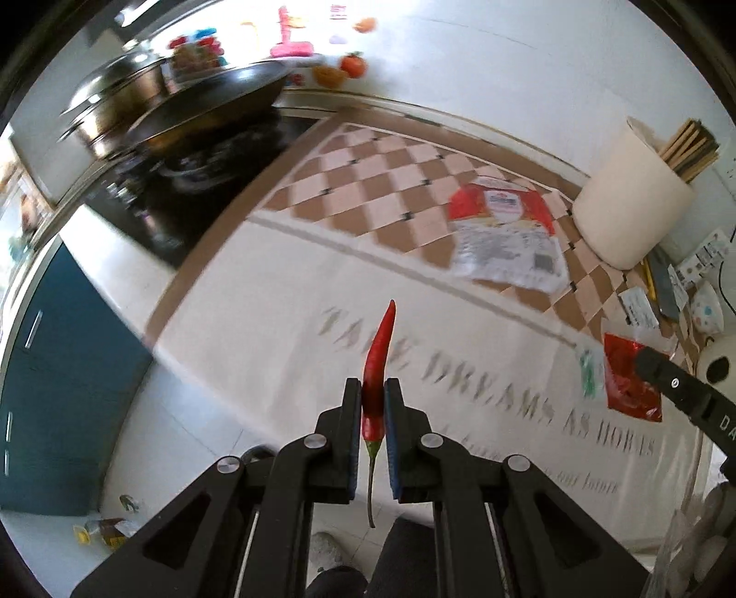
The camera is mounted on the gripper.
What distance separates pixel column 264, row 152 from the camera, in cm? About 42.4 centimetres.
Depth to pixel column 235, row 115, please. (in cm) 29.7 centimetres.
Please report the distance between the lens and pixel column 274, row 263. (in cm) I'd say 32.9 centimetres.
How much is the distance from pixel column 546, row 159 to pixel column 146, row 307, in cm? roughly 71.1 centimetres
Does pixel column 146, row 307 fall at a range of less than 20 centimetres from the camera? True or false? False
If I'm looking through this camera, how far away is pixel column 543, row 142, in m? It's 0.373 metres away.
